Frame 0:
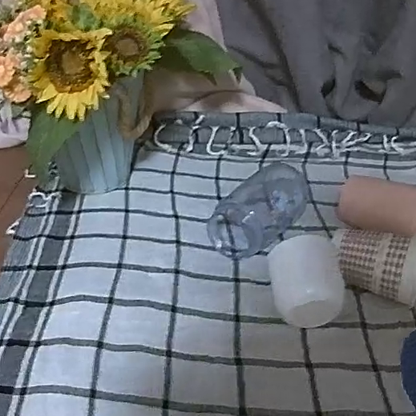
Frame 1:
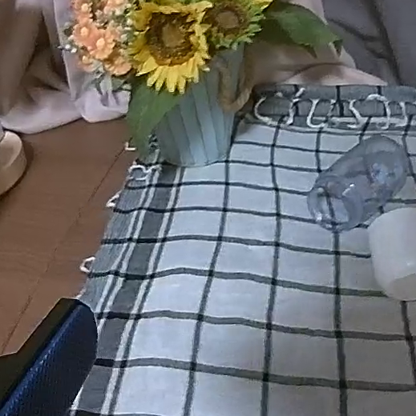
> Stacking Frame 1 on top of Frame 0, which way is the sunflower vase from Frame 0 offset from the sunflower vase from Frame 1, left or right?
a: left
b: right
a: left
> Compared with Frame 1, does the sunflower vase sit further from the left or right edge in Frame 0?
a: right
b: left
a: right
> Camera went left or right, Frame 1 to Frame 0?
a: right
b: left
a: right
